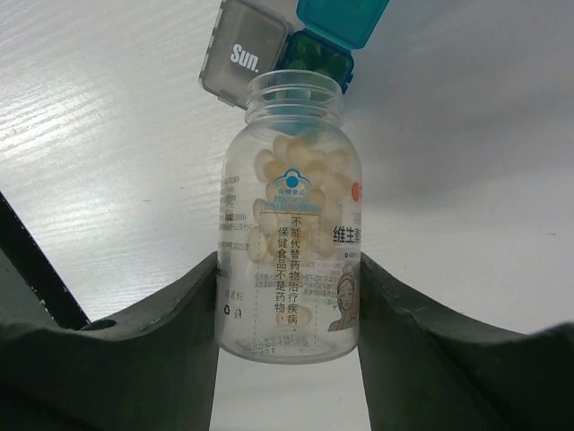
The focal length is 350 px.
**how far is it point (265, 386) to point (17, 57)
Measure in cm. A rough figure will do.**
27cm

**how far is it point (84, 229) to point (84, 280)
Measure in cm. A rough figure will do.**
5cm

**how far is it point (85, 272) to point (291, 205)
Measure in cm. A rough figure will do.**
21cm

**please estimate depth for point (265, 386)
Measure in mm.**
274mm

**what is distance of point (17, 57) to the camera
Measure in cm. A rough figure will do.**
18cm

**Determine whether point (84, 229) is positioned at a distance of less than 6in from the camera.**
no

